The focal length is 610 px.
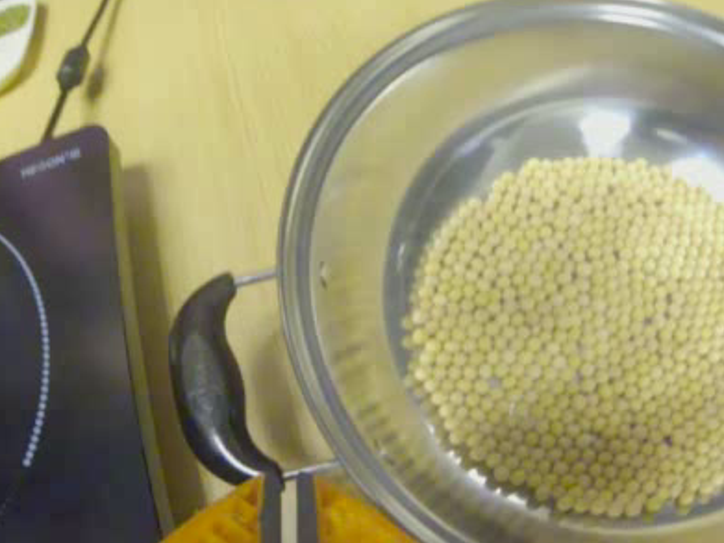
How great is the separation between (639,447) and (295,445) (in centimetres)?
14.5

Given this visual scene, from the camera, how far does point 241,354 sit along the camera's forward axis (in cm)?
26.4

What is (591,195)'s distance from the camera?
0.29m

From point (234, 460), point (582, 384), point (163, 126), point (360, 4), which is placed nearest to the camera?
point (234, 460)

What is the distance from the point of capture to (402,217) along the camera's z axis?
0.26 meters

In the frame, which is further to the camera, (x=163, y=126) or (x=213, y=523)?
(x=163, y=126)

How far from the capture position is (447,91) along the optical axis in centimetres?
25.1

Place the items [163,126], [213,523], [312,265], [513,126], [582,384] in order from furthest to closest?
[163,126]
[513,126]
[582,384]
[312,265]
[213,523]

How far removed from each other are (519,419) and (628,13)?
8.52 inches

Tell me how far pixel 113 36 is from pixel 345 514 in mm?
435

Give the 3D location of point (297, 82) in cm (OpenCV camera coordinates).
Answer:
(-3.8, -13.3, 35.2)

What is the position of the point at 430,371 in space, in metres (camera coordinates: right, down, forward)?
(0.030, 0.049, 0.251)

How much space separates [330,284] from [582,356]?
0.12 metres

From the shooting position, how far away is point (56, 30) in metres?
0.42

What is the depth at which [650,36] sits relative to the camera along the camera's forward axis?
0.804 feet

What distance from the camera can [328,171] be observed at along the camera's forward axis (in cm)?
22.1

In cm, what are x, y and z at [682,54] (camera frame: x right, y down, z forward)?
(16.3, -11.8, 24.7)

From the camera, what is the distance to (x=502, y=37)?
245mm

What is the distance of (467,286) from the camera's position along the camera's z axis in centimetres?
26.8

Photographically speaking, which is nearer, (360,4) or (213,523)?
(213,523)

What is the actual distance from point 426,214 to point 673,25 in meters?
0.17

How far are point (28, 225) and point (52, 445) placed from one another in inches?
4.74

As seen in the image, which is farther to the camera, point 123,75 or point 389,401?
point 123,75
